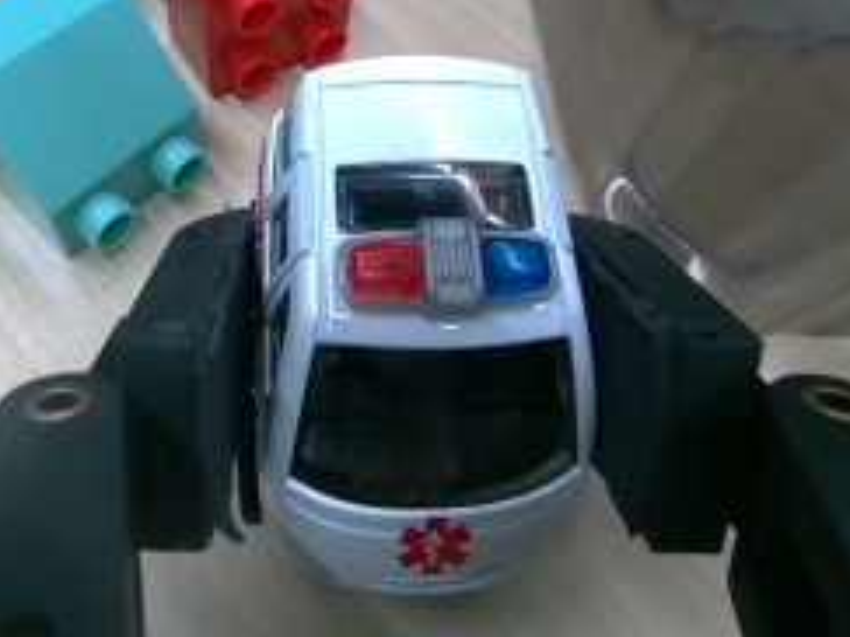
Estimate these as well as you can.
A gripper closing on the white toy ambulance needs an opening of about three centimetres.
A ruler laid along the white toy ambulance would read about six centimetres.
The distance between the camera and the white toy ambulance comes out to eight centimetres.
